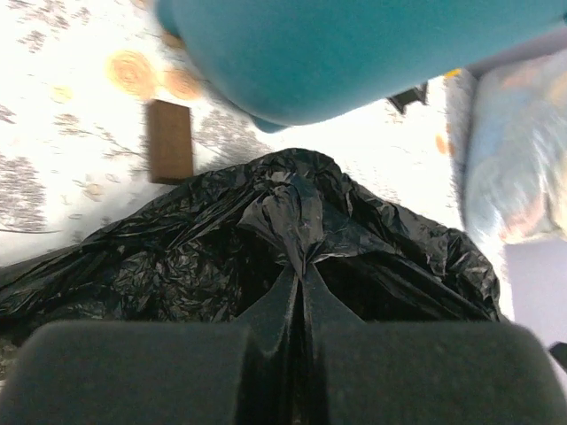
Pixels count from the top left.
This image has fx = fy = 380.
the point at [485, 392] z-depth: 2.9cm.
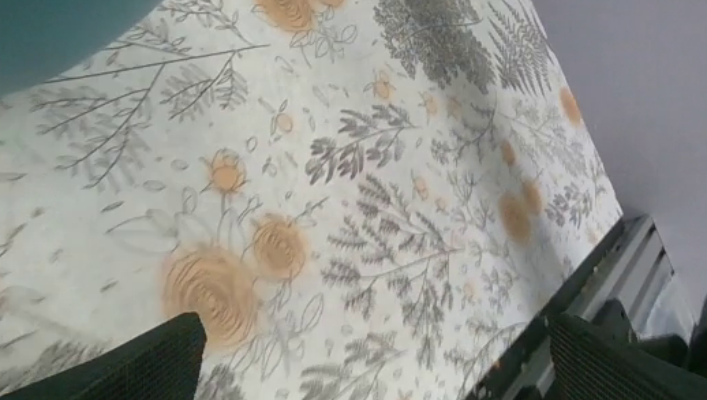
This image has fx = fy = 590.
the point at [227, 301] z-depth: 22.6cm.
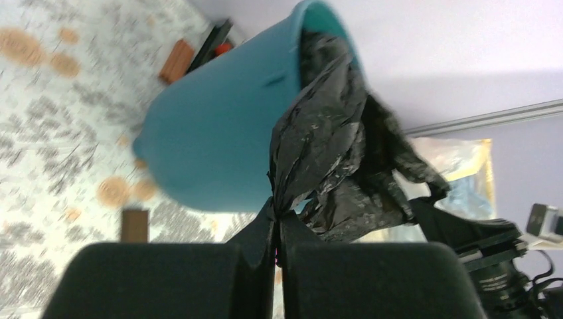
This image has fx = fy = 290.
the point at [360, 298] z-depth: 3.0cm.
